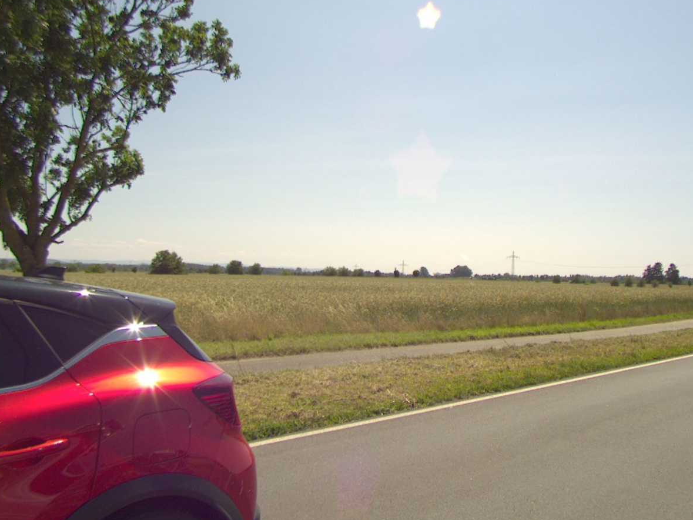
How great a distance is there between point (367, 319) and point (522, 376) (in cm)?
1014

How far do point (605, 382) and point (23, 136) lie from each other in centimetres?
1133

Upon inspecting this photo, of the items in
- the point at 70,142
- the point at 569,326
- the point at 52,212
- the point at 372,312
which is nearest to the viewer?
the point at 52,212

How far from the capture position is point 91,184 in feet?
42.1

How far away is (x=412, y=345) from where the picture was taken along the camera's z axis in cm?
1674

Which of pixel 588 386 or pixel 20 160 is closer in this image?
pixel 588 386

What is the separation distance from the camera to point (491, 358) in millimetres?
12603

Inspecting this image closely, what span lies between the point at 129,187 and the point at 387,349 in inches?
299

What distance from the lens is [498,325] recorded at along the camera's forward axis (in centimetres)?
2266

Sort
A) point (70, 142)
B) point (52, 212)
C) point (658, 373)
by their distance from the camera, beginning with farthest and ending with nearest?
point (70, 142) > point (52, 212) > point (658, 373)

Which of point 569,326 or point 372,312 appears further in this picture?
point 569,326

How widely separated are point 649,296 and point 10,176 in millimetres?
33286

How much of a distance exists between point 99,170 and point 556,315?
792 inches

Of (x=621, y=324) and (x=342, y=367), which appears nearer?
(x=342, y=367)

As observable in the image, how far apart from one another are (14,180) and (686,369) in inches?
532

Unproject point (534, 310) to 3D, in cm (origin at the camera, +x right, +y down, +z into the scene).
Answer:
(822, 216, 2552)

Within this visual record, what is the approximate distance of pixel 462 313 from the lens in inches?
891

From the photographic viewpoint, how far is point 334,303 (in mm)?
20660

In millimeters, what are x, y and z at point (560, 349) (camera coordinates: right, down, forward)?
(5441, 2207, 14771)

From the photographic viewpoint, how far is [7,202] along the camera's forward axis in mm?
11809

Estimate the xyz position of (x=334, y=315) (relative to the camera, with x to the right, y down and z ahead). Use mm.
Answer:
(-393, 1726, 18770)

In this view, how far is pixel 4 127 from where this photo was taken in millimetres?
10892

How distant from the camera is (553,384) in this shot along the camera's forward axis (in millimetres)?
9315
